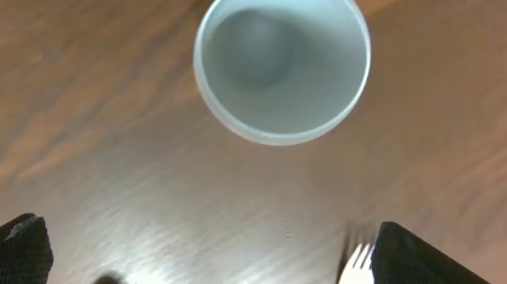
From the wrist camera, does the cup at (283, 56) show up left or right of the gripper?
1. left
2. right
2
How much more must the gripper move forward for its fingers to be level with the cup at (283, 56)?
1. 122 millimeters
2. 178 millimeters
2
